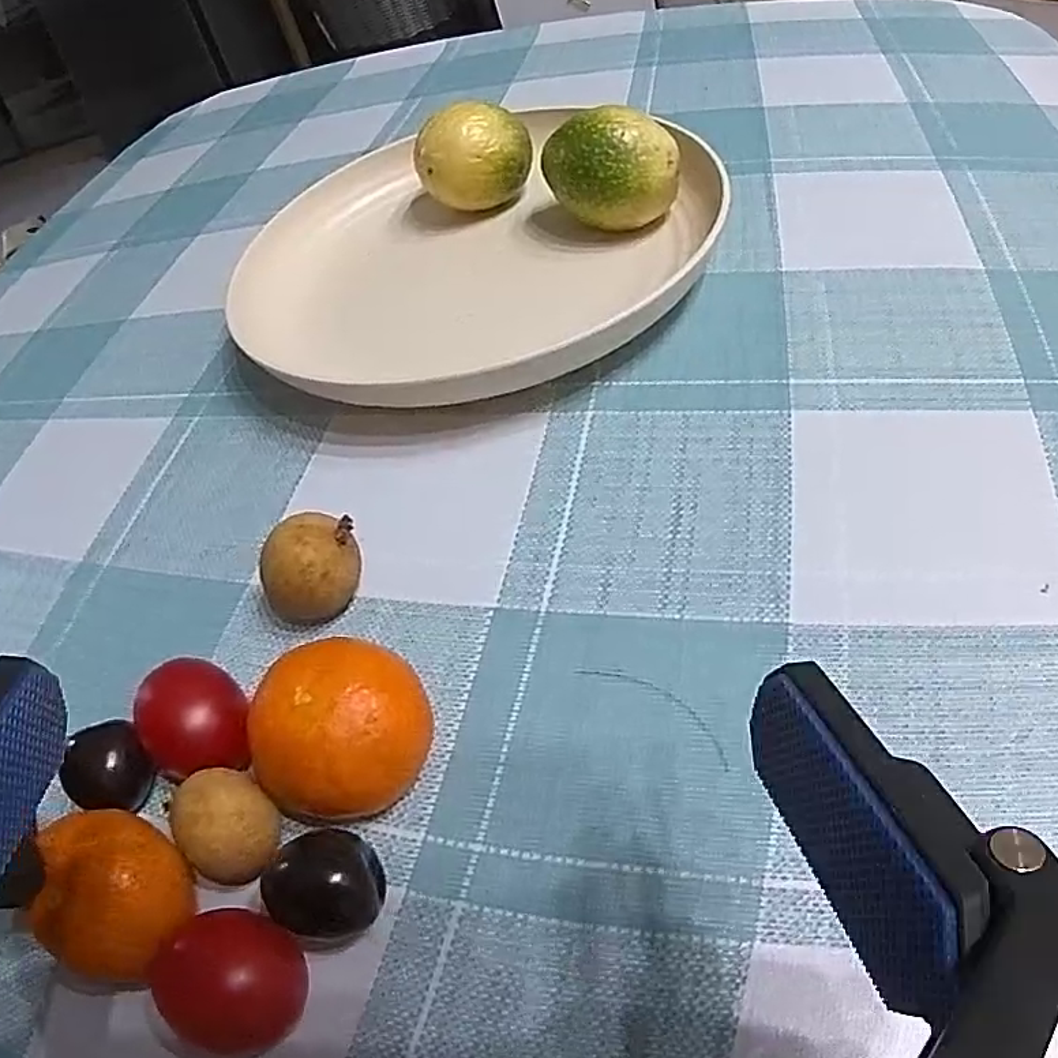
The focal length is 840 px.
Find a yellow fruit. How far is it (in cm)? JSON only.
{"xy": [312, 558], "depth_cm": 22.1}
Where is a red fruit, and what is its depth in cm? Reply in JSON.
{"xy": [229, 983], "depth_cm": 13.9}
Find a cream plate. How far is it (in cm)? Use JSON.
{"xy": [372, 293], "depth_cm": 34.7}
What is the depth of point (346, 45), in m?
2.095
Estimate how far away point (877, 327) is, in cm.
24.7
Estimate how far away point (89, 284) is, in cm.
46.8
